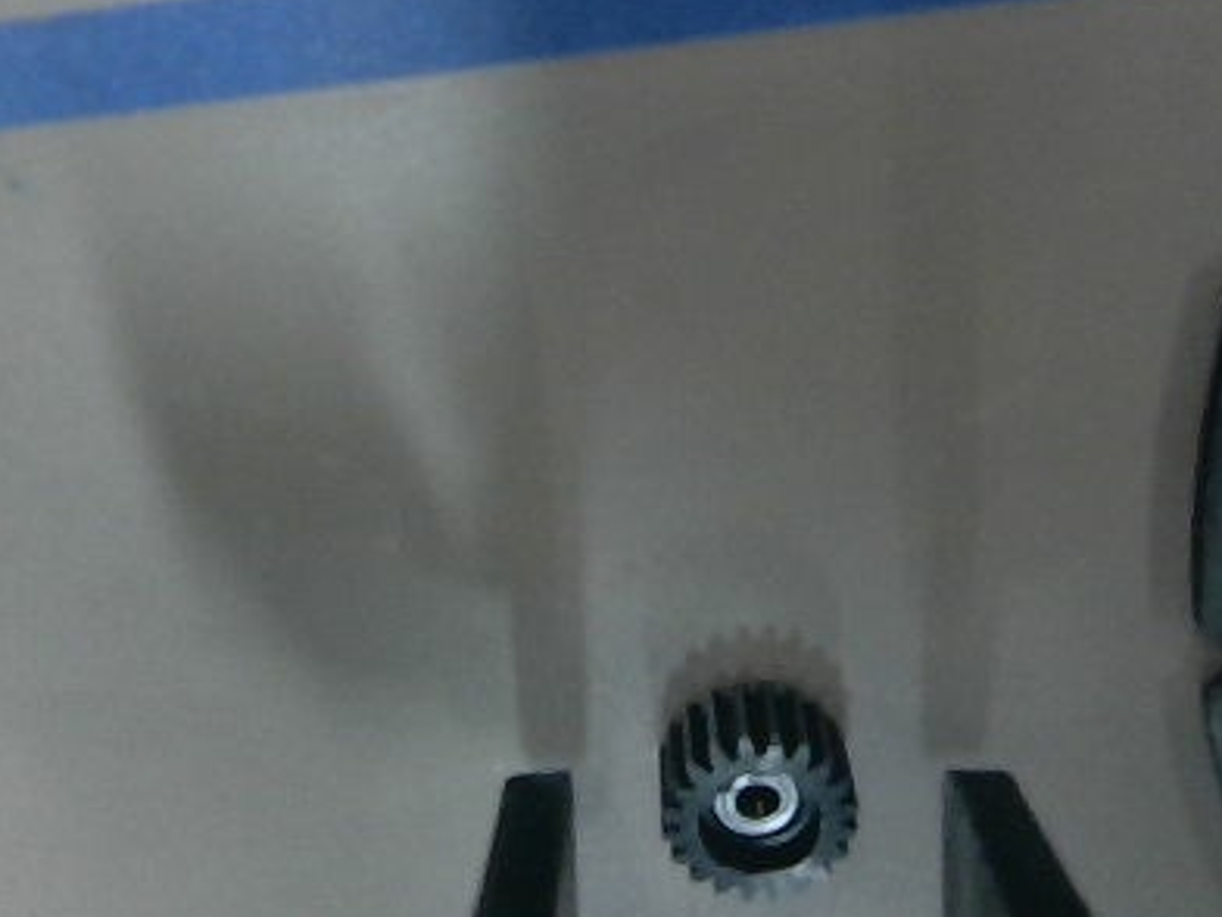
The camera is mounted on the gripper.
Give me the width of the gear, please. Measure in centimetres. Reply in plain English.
The real width of the gear is roughly 2.1 cm.
